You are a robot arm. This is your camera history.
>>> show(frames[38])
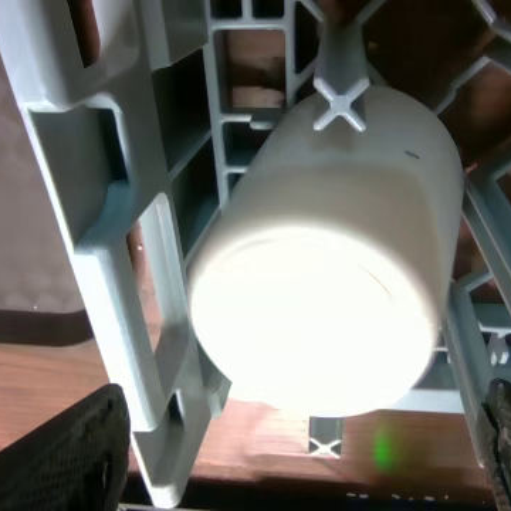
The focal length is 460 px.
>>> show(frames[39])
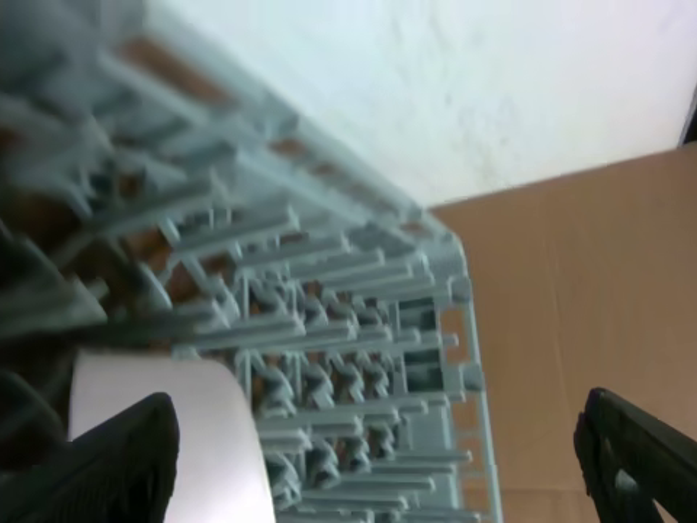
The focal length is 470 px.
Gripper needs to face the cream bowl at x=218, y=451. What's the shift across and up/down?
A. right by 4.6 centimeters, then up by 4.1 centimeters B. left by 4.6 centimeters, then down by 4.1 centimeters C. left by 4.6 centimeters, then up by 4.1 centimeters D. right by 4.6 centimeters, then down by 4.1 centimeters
B

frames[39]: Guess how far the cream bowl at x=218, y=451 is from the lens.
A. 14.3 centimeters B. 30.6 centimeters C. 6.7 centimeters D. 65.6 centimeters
A

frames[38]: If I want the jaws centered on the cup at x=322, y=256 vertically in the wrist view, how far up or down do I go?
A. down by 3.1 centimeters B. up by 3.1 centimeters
B

